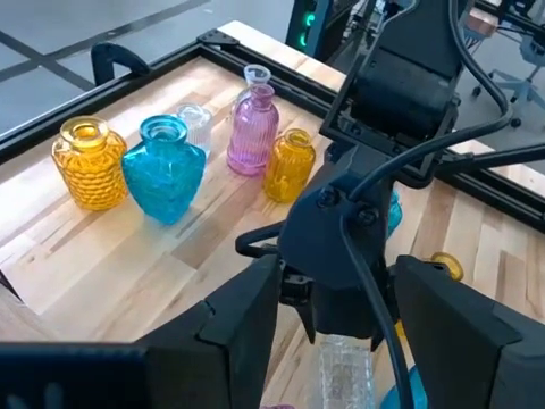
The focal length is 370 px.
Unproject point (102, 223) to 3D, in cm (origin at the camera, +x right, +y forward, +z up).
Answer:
(-19.8, 45.2, -2.2)

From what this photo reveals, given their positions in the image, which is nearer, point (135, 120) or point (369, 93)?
point (369, 93)

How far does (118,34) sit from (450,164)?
92.64 inches

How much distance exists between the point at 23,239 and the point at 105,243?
8.1 centimetres

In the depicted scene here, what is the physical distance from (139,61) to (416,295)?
2.069 feet

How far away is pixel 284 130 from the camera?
63.6 cm

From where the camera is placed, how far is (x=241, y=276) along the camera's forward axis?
88 mm

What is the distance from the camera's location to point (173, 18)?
2.624 m

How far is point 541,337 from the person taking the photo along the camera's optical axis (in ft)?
0.186

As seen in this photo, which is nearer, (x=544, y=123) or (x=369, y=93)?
(x=369, y=93)

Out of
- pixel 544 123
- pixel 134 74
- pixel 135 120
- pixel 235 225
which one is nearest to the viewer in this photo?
pixel 235 225

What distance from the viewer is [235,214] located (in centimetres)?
49.7

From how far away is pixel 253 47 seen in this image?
0.779 m

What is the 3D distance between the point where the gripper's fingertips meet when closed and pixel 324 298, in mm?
148

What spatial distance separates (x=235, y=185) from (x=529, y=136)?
9.295ft

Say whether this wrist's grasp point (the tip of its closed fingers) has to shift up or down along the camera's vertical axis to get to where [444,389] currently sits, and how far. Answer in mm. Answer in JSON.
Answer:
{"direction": "down", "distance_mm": 19}

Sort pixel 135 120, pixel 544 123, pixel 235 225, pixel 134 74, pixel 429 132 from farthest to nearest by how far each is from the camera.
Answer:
pixel 544 123, pixel 134 74, pixel 135 120, pixel 235 225, pixel 429 132

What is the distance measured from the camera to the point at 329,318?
0.255 m

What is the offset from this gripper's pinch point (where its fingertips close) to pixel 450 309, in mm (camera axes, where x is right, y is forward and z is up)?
(15, -37, -1)

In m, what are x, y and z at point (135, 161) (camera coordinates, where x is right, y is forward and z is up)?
(-0.140, 0.396, 0.044)

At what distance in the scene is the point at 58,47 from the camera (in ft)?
7.005

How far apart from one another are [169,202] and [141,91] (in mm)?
284

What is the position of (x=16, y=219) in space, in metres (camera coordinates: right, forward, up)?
(-0.283, 0.436, -0.017)

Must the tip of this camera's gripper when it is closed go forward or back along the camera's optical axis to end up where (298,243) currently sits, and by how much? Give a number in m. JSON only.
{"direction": "forward", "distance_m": 0.109}

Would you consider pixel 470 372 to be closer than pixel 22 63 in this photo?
Yes

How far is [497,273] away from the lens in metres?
0.513

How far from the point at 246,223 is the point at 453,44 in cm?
33.0
